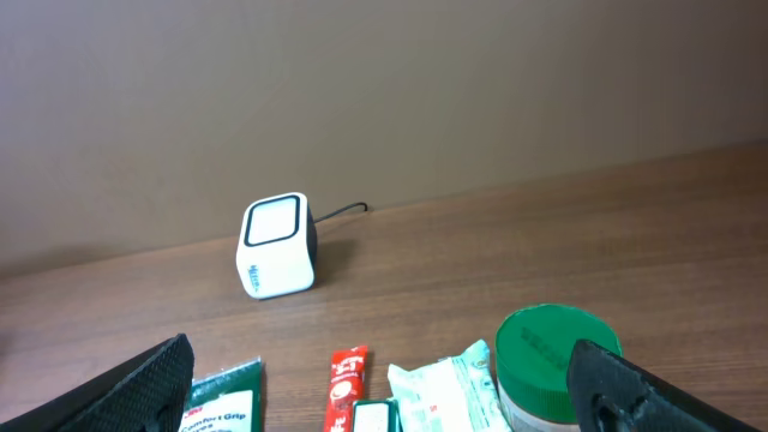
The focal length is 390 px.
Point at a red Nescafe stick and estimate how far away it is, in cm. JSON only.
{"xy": [348, 360], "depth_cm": 33.9}
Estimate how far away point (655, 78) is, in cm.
52.0
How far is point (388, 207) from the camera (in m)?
0.64
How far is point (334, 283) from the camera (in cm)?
47.2
